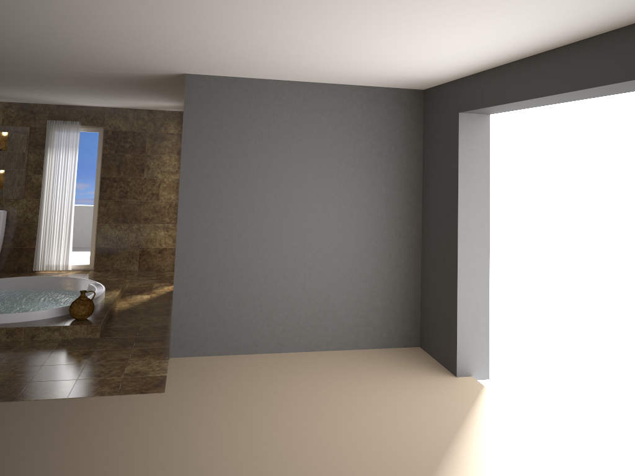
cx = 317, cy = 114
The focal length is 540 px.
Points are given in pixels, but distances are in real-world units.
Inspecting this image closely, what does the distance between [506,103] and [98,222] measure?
656 centimetres

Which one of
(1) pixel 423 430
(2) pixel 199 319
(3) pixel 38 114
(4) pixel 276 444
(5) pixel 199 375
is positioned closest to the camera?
(4) pixel 276 444

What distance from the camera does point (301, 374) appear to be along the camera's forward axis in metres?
4.39

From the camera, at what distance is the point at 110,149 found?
8.28 metres

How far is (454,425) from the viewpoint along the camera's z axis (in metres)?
3.59

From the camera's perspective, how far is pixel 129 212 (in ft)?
27.1

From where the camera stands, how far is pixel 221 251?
4821 millimetres

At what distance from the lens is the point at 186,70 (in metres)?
4.71

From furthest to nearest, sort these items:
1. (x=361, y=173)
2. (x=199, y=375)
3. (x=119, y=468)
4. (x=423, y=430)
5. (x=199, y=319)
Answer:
(x=361, y=173), (x=199, y=319), (x=199, y=375), (x=423, y=430), (x=119, y=468)

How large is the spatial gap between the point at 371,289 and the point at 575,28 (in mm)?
3165

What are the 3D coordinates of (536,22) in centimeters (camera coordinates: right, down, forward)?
(116, -49, 284)

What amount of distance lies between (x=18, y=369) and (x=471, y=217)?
3893 millimetres

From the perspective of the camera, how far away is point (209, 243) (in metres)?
4.81

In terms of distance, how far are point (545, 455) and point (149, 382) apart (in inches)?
111

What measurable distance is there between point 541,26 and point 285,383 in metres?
3.24

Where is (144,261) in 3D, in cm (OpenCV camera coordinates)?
(-267, 227, 826)

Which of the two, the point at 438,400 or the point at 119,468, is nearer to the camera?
the point at 119,468

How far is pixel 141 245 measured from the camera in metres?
8.27

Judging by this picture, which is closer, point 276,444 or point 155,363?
point 276,444

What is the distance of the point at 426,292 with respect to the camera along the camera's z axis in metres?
5.07

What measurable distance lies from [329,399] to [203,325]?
1.38m

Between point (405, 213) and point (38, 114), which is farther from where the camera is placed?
point (38, 114)

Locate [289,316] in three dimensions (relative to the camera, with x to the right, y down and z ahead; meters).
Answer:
(-0.26, 1.85, 4.91)
